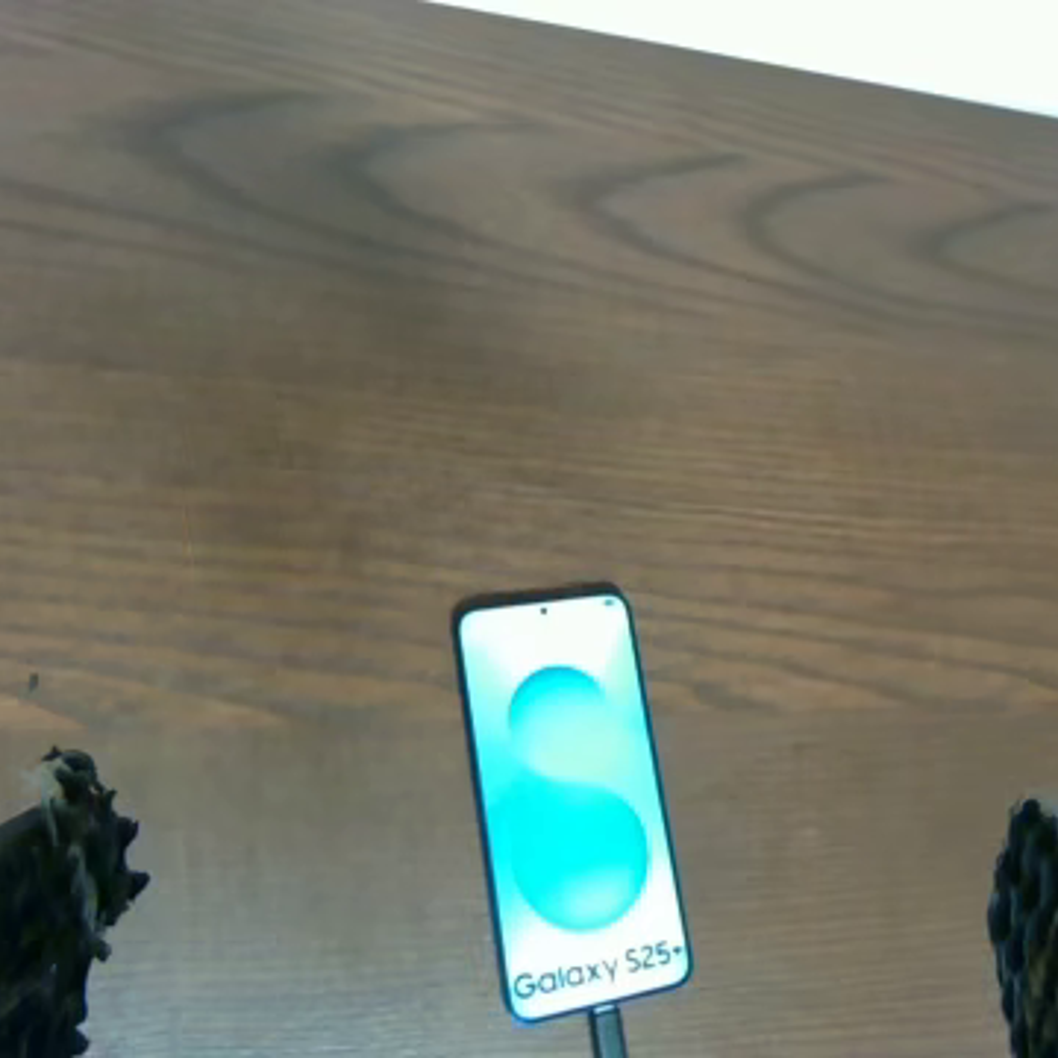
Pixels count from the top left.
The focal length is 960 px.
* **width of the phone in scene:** 7.3 cm
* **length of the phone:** 15.8 cm
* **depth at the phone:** 37.7 cm
